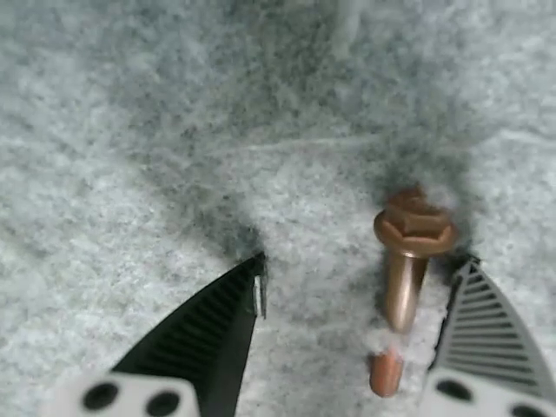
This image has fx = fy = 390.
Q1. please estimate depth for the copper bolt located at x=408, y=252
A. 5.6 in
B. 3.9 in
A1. B

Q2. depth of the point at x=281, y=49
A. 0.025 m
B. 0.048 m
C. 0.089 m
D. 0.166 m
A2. C

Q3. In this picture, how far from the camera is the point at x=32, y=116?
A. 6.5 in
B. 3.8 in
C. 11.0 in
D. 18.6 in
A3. B

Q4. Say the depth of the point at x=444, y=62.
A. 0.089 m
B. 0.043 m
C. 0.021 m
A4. A

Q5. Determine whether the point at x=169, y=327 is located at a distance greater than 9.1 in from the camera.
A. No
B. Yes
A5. A

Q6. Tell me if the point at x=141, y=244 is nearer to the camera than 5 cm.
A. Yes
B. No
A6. B

